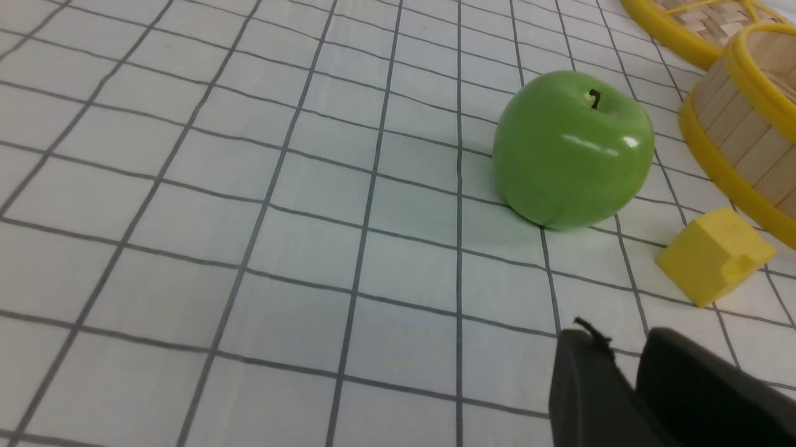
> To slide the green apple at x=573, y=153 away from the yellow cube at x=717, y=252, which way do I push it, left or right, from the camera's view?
Left.
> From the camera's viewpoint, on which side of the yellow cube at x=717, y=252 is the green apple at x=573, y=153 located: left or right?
Left.
